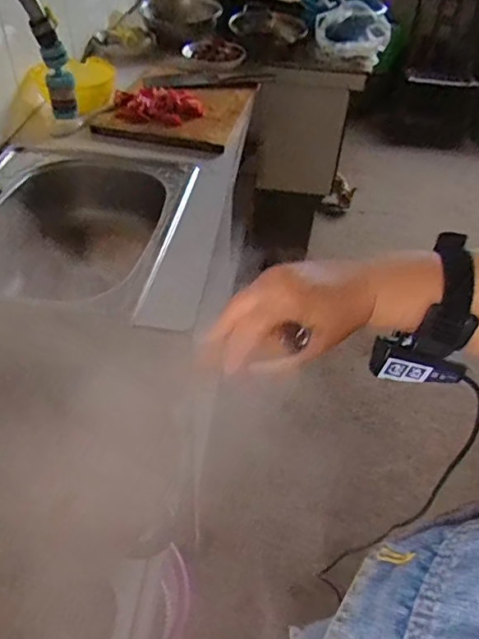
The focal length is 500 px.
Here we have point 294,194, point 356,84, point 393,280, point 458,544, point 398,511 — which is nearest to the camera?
point 458,544

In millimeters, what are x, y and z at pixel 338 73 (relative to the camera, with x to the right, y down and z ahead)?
(283, -697, 1559)

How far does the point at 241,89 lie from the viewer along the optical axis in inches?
52.84

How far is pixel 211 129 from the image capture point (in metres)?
1.176

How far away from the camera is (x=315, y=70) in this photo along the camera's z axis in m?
1.577

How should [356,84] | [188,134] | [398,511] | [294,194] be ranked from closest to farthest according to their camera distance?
1. [188,134]
2. [398,511]
3. [356,84]
4. [294,194]

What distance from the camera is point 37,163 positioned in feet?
3.484

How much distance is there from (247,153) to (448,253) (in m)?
1.539

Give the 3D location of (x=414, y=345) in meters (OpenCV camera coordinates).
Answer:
(0.137, 0.022, 0.398)

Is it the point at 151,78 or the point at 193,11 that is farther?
the point at 193,11

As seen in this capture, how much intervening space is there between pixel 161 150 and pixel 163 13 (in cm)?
76.7

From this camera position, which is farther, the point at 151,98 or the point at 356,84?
the point at 356,84

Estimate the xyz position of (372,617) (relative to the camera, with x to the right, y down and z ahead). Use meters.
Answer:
(0.066, 0.147, 0.232)

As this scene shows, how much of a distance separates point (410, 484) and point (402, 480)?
0.026m

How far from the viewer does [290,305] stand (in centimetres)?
34.7

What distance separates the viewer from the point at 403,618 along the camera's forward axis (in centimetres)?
22.4

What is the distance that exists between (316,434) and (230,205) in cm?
70.5

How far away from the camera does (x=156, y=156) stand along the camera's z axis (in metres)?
1.080

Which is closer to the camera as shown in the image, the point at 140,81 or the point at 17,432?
the point at 17,432

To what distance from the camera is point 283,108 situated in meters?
1.698

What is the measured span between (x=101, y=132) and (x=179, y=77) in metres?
0.366

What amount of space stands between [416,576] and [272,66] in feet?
5.346

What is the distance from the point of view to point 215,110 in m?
1.235
